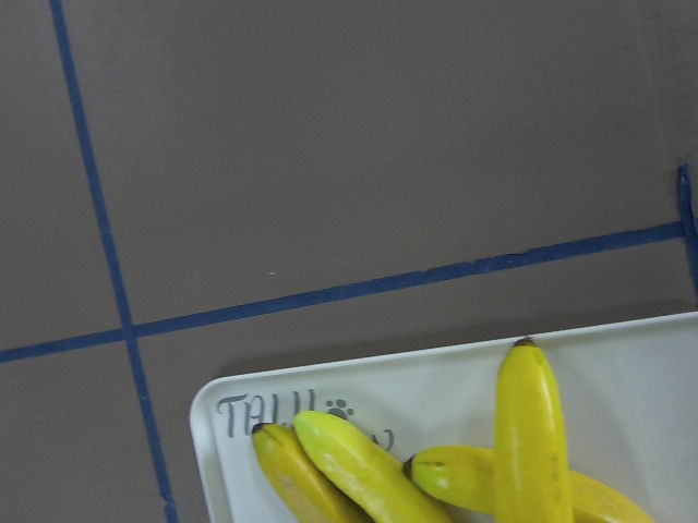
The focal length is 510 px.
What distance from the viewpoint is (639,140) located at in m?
0.316

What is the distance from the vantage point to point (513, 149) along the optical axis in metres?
0.332

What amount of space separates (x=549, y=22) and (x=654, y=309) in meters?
0.195

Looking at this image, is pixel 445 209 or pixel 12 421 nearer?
pixel 445 209

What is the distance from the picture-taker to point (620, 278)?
323mm

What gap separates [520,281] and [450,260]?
0.047 m

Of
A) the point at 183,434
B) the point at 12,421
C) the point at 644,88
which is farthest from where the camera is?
the point at 12,421

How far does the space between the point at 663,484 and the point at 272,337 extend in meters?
0.279

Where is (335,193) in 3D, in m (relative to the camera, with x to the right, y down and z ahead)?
(-0.010, -0.050, 0.360)

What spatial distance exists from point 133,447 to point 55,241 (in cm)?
17.9

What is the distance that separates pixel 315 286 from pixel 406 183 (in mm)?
97

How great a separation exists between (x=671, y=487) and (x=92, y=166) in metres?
0.472

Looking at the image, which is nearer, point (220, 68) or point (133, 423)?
point (220, 68)

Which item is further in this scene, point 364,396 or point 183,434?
point 183,434

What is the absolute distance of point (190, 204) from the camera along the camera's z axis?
0.384 meters

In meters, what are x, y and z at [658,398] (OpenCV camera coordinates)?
(0.196, 0.085, 0.321)

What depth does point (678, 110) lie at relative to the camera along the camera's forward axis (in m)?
0.310

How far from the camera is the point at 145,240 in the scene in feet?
1.294

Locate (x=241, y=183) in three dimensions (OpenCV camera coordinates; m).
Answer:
(-0.080, -0.060, 0.374)

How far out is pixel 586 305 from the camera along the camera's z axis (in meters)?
0.328

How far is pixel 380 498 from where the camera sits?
0.331 m

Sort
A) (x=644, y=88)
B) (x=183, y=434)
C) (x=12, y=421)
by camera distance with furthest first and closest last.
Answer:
(x=12, y=421) → (x=183, y=434) → (x=644, y=88)

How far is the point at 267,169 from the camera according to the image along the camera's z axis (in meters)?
0.369
